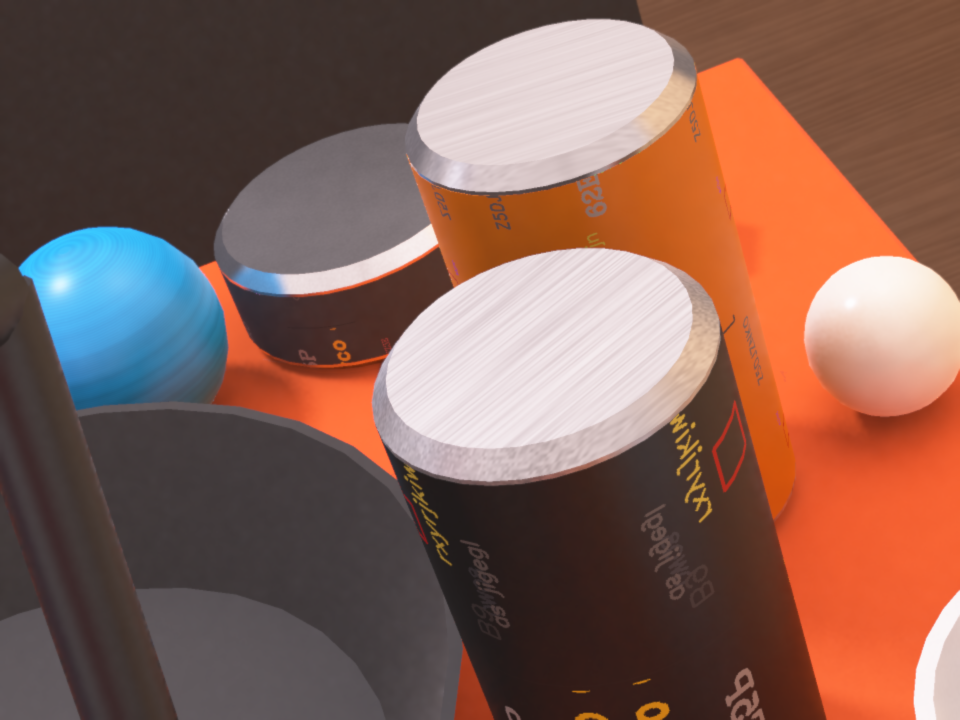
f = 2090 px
What's the distance from my viewpoint to the ball located at 130,318, in mm? Answer: roughly 562 mm
What is the distance between the camera and point 610,67, in mm? Answer: roughly 454 mm
Estimate depth: point 134,241. Answer in mm. Answer: roughly 579 mm
Give me the range from the camera to the can located at 332,251. Answer in mm. Answer: roughly 596 mm
What's the distance to point 452,642 from the camera position, in mm? Answer: roughly 439 mm
How far back from the lens is point 512,134, in mm? Answer: roughly 443 mm
How far off is point 287,522 from whoever took this picture, in mm? Answer: roughly 522 mm
What's the as-the-crow-flies distance from point 674,192 to the can located at 332,251, in mm? Answer: roughly 174 mm
